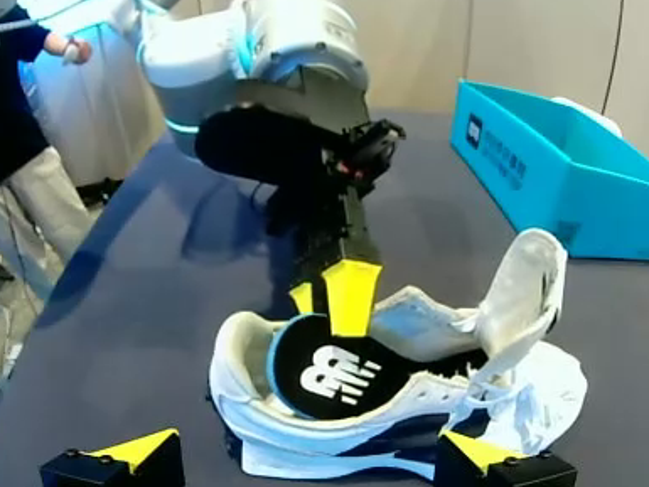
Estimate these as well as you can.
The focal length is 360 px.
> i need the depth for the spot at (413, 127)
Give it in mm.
766
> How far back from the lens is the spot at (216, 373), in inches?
6.9
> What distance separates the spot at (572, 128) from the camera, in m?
0.633
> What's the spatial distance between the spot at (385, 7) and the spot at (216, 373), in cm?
171.6
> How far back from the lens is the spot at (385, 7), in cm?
137.1
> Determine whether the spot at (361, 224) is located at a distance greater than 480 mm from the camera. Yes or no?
no
